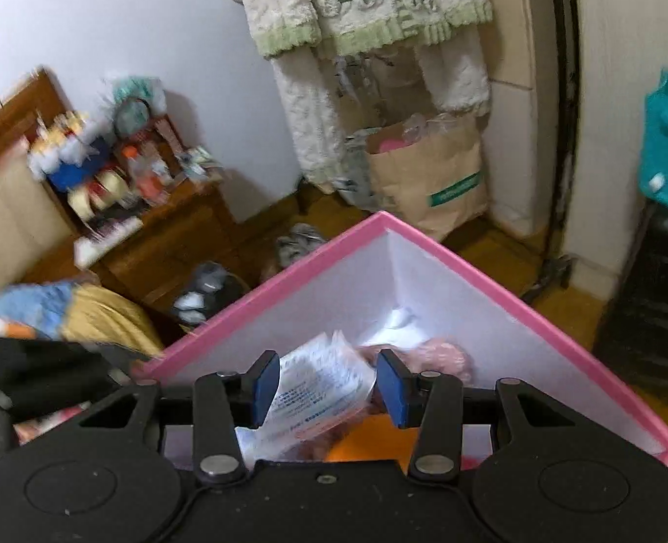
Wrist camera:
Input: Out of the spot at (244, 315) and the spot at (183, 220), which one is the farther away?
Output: the spot at (183, 220)
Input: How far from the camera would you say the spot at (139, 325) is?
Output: 0.861 meters
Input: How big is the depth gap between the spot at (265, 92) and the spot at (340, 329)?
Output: 0.955 meters
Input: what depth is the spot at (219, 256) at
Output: 1.011 meters
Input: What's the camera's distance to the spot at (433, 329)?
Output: 0.243 meters
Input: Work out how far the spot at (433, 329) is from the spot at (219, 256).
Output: 0.869 meters
